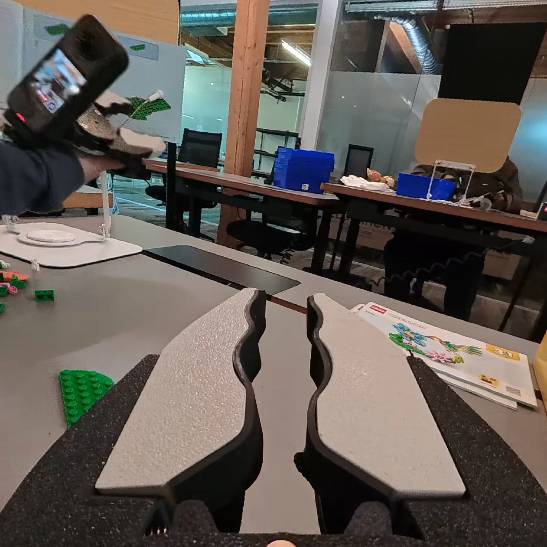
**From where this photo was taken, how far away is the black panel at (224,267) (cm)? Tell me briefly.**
57.6 centimetres or so.

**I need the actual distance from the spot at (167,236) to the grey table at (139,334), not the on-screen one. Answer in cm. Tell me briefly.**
Somewhere around 42.8 centimetres.

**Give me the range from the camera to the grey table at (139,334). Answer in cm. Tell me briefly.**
Approximately 32.6 centimetres.

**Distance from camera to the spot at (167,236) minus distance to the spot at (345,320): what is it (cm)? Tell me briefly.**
by 62.0 centimetres

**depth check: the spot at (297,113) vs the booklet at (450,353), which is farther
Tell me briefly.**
Farther: the spot at (297,113)

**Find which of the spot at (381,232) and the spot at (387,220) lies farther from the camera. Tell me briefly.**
The spot at (381,232) is deeper.

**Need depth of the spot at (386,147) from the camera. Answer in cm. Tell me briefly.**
Somewhere near 371.7 centimetres.

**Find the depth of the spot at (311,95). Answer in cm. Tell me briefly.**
I'd estimate 399.3 centimetres.

